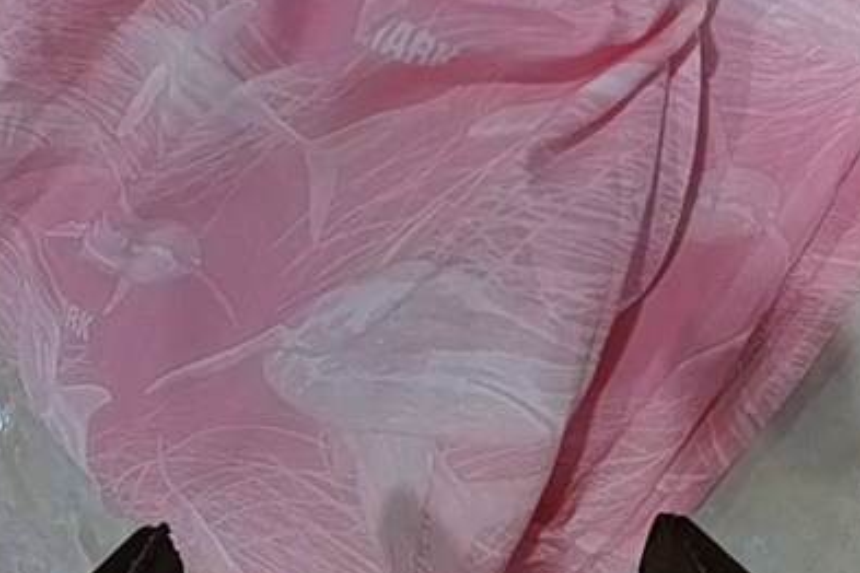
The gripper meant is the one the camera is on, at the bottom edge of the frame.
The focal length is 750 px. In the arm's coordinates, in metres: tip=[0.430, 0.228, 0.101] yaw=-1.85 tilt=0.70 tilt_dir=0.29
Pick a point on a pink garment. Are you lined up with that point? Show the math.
Pink garment: at (353, 77)
Going straight down, the gripper lands at: (523, 475)
Error right in the image: about -0.034 m
Error up in the image: about 0.085 m
Image right, in the arm's axes = (cos(yaw), sin(yaw)) = (cos(-1.85), sin(-1.85)) = (-0.276, -0.961)
Image up, in the arm's axes = (-sin(yaw), cos(yaw)) = (0.961, -0.276)
Move = error right * image right + error up * image up = -0.034 * (-0.276, -0.961) + 0.085 * (0.961, -0.276) = (0.091, 0.009) m
New position = tip + move = (0.430, 0.228) + (0.091, 0.009) = (0.521, 0.237) m
Length of the move = sqrt(0.091^2 + 0.009^2) = 0.091 m
Lined up (within 0.02 m)? 0.091 >= 0.02, so no
